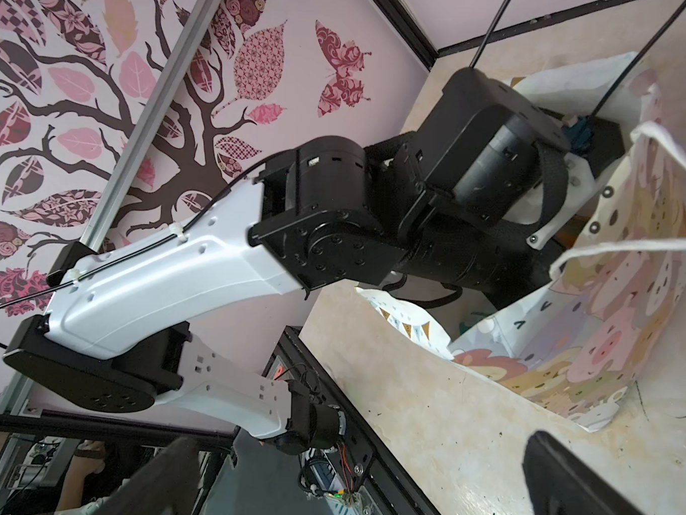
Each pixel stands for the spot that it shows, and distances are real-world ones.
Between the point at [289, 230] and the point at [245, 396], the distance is 29.0 cm.
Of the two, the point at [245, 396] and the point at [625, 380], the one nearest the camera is the point at [625, 380].
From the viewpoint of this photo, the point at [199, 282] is 23.1 cm away.
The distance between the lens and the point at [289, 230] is 19.1 cm.
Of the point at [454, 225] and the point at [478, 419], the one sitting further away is the point at [478, 419].
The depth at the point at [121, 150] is 61.4 cm.
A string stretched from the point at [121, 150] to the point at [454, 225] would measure 62.7 cm.
